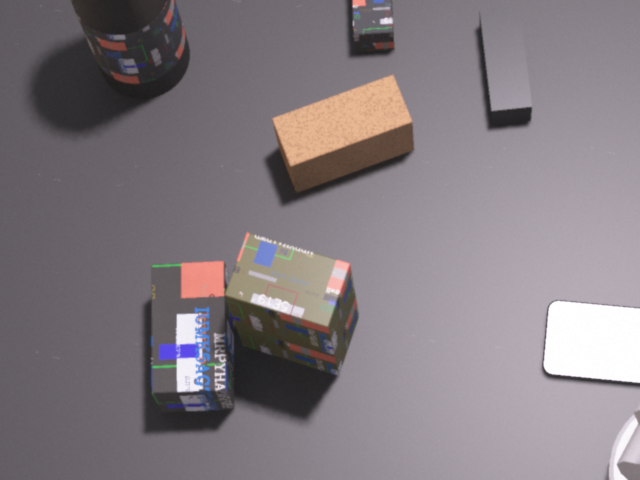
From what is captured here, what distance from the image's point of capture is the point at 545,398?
6.458 feet

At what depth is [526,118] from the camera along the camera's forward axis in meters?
2.043

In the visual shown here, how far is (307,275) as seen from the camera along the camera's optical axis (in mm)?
1844

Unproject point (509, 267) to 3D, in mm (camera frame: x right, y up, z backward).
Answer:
(173, -25, -2007)

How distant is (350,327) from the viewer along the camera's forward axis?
1.965 metres

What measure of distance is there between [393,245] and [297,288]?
7.97 inches

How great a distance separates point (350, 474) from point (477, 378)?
0.144 meters

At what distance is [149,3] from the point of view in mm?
1902

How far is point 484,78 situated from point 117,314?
40.8 centimetres

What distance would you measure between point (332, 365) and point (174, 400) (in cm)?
14.4

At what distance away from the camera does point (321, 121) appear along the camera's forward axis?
1.982m

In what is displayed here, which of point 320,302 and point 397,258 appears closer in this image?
point 320,302

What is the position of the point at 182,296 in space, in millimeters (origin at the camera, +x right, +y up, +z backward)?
(-122, -50, -1942)

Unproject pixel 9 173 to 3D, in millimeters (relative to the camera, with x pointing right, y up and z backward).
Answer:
(-292, 63, -2067)

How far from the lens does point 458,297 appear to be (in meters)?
2.002

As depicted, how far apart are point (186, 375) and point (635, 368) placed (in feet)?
1.315

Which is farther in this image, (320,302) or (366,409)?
(366,409)

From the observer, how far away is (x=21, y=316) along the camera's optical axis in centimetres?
202.3

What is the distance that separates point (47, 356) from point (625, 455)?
0.566m

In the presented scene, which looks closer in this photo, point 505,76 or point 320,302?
point 320,302

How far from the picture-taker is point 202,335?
1930 millimetres
